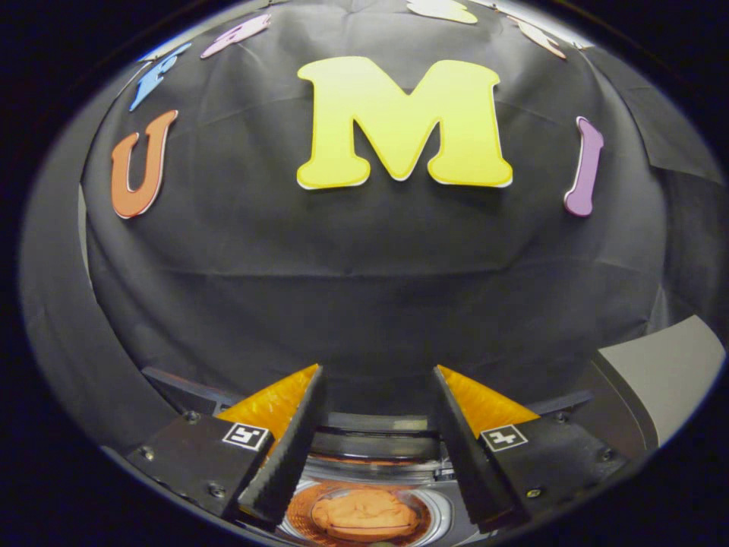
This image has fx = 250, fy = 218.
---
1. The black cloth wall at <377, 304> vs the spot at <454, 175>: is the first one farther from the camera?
Yes
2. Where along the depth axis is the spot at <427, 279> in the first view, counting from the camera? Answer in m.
Looking through the camera, the spot at <427, 279> in the first view is about 0.404 metres away.
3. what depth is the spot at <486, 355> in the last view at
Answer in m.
The spot at <486, 355> in the last view has a depth from the camera of 0.443 metres.
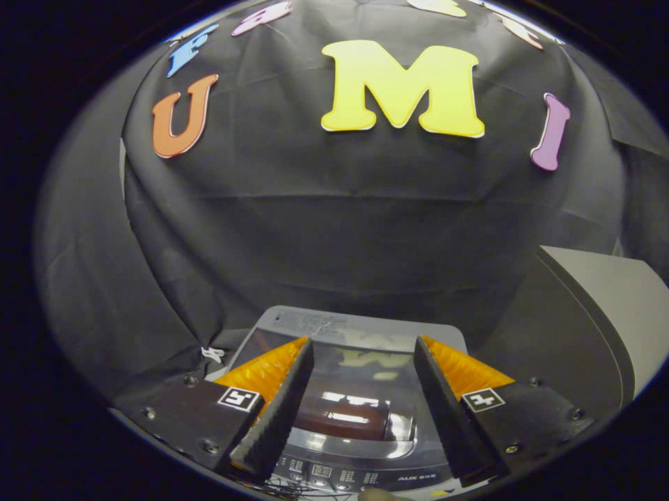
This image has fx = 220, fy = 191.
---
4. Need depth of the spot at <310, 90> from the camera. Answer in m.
In camera coordinates, the spot at <310, 90> has a depth of 0.289 metres.
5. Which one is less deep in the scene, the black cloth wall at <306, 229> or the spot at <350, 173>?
Comparing the black cloth wall at <306, 229> and the spot at <350, 173>, the smaller distance from the camera belongs to the spot at <350, 173>.
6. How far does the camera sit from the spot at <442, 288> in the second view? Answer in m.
The range from the camera to the spot at <442, 288> in the second view is 0.443 metres.
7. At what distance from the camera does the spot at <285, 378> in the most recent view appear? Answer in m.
The image puts the spot at <285, 378> in the most recent view at a depth of 0.094 metres.
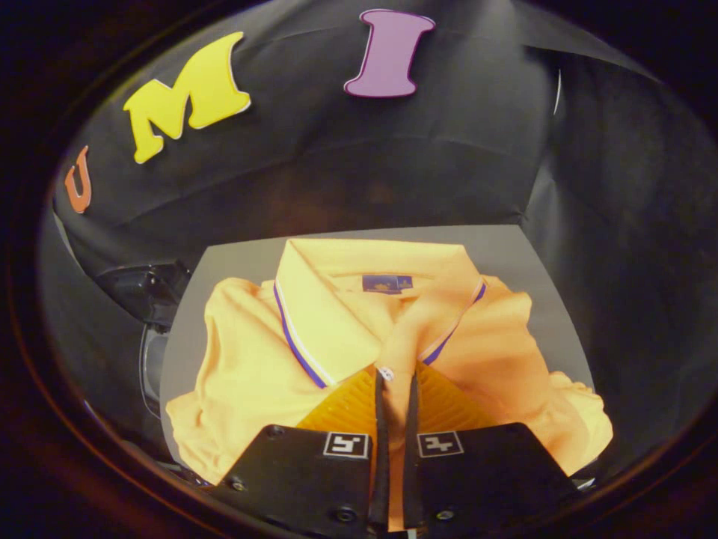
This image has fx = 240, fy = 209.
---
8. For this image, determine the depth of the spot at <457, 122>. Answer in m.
The range from the camera to the spot at <457, 122> is 0.384 metres.
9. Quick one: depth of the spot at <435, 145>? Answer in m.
The spot at <435, 145> appears at a camera distance of 0.442 metres.
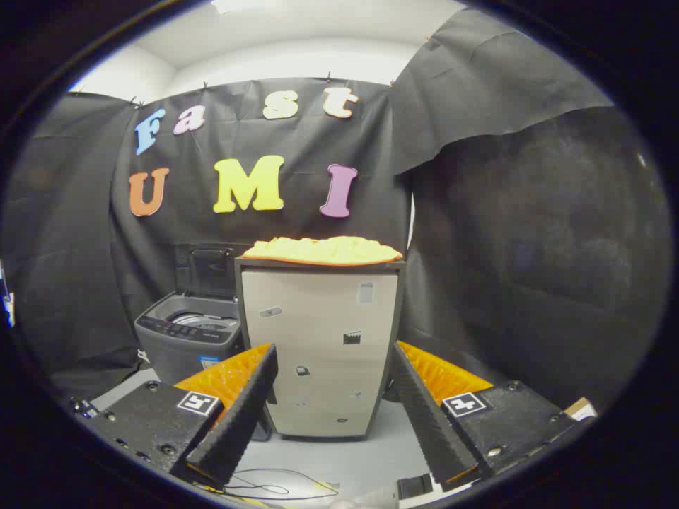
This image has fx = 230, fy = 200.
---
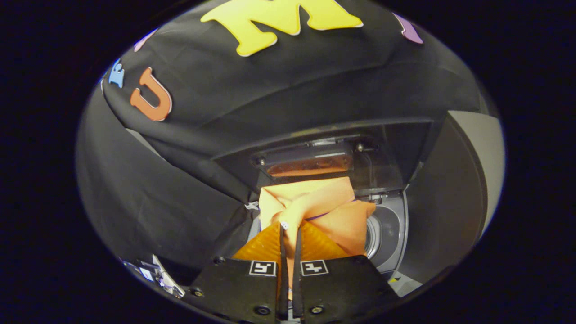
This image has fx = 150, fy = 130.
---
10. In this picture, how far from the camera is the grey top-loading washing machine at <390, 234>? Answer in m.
Looking through the camera, the grey top-loading washing machine at <390, 234> is about 0.221 metres away.
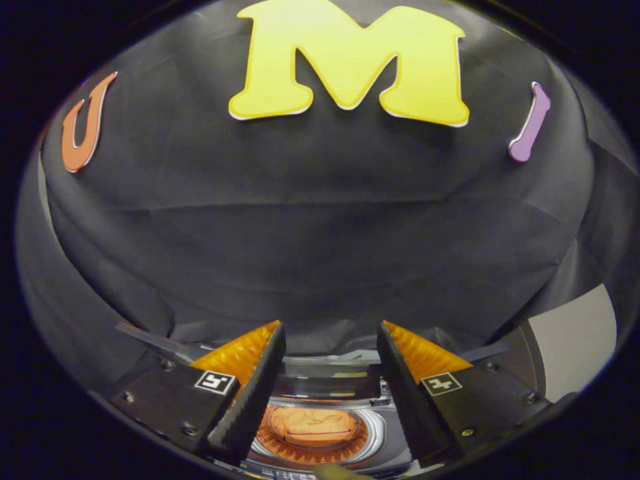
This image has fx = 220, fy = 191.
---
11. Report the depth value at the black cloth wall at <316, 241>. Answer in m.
From where the picture was taken, the black cloth wall at <316, 241> is about 0.410 metres away.
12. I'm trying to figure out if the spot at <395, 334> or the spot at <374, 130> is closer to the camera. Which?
The spot at <395, 334> and the spot at <374, 130> differ in depth, and the closer of them is the spot at <395, 334>.
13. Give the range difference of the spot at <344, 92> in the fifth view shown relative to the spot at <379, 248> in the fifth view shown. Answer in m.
The depth gap between the spot at <379, 248> in the fifth view shown and the farther spot at <344, 92> in the fifth view shown is 0.161 metres.
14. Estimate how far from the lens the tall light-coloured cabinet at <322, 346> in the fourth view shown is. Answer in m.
The tall light-coloured cabinet at <322, 346> in the fourth view shown has a depth from the camera of 0.527 metres.
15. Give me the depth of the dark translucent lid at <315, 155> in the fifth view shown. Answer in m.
The depth of the dark translucent lid at <315, 155> in the fifth view shown is 0.184 metres.
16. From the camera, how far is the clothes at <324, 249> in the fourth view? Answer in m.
The camera sees the clothes at <324, 249> in the fourth view at a depth of 0.537 metres.
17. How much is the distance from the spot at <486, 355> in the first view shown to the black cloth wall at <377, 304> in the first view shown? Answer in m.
Going straight from the spot at <486, 355> in the first view shown to the black cloth wall at <377, 304> in the first view shown covers 0.273 metres.
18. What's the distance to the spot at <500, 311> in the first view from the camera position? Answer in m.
The spot at <500, 311> in the first view sits 0.420 metres from the camera.
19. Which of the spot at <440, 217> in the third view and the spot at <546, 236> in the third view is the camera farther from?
Of the spot at <440, 217> in the third view and the spot at <546, 236> in the third view, the more remote from the camera is the spot at <440, 217> in the third view.
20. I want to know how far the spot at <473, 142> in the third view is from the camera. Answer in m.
The spot at <473, 142> in the third view sits 0.413 metres from the camera.
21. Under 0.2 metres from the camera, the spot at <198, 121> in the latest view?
No
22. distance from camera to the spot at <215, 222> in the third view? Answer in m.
In camera coordinates, the spot at <215, 222> in the third view has a depth of 0.563 metres.
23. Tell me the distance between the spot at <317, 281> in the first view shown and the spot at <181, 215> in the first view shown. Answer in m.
distance from the spot at <317, 281> in the first view shown to the spot at <181, 215> in the first view shown is roughly 0.333 metres
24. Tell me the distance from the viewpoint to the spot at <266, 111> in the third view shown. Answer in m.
The distance between the lens and the spot at <266, 111> in the third view shown is 0.350 metres.
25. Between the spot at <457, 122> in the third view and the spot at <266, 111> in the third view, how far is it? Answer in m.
The distance from the spot at <266, 111> in the third view to the spot at <457, 122> in the third view is 0.396 metres.
